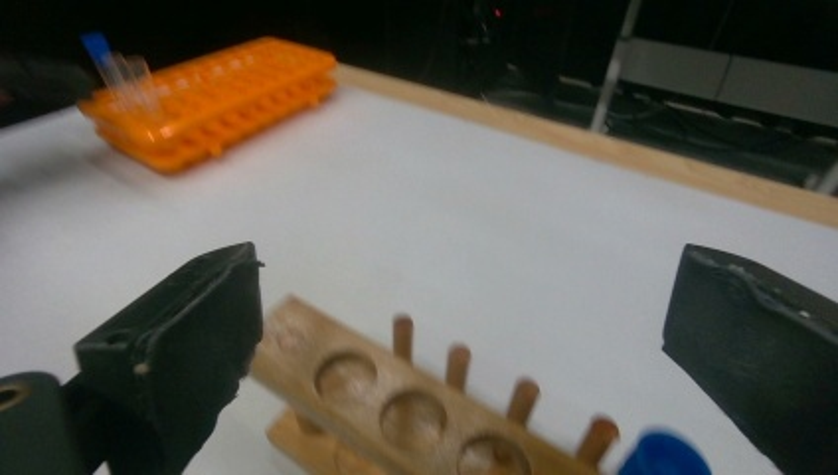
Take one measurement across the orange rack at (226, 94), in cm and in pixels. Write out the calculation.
Actual span: about 24.5 cm
Edge pixels: (108, 141), (334, 64)
Span in the image = sqrt((334 - 108)^2 + (141 - 64)^2) = 239 px
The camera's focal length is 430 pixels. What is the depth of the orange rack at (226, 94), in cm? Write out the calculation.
Distance from the camera = focal length * actual span / span in the image = 430 * 24.5 / 239 = 44.1 cm
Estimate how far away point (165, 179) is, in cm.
39.6
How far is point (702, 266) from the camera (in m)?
0.077
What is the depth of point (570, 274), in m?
0.316
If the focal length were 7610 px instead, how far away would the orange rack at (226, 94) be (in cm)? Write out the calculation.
Distance from the camera = focal length * actual span / span in the image = 7610 * 24.5 / 239 = 780.1 cm
